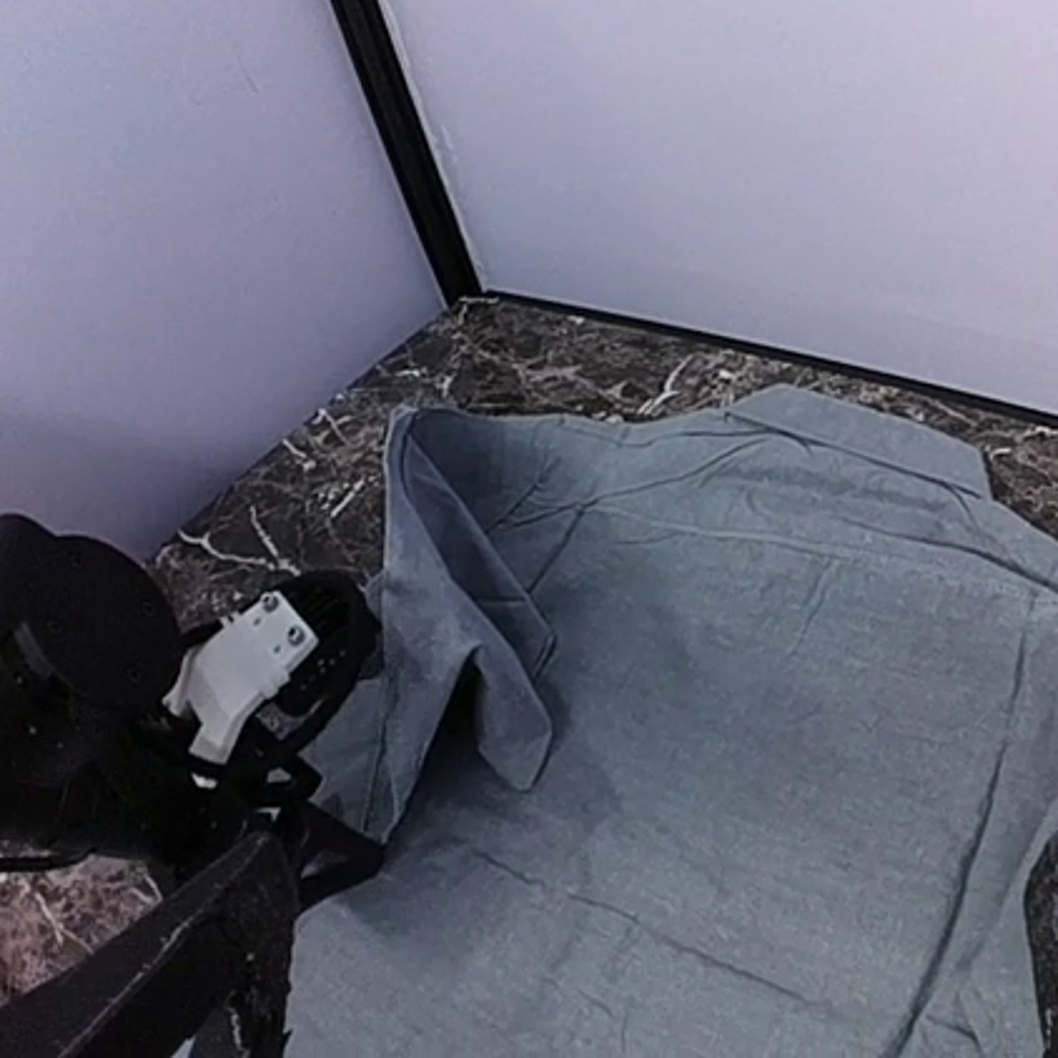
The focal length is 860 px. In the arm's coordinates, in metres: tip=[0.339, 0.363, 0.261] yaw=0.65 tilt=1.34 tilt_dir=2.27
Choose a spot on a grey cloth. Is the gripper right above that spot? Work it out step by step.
Grey cloth: pixel (836, 693)
Going straight down, the gripper lands: below the picture
Gap right in the picture ≈ 0.035 m
Gap up in the picture ≈ 0.193 m
Picture right, in the arm's axes = (cos(yaw), sin(yaw)) = (cos(0.65), sin(0.65)) = (0.796, 0.605)
Picture up, in the arm's axes = (-sin(yaw), cos(yaw)) = (-0.605, 0.796)
Move = gap right × picture right + gap up × picture up = 0.035 × (0.796, 0.605) + 0.193 × (-0.605, 0.796) = (-0.089, 0.175) m
New position = tip + move = (0.339, 0.363) + (-0.089, 0.175) = (0.250, 0.538) m
Length of the move = √((-0.089)² + 0.175²) = 0.196 m
Lined up (within 0.02 m)? 0.196 ≥ 0.02, so no
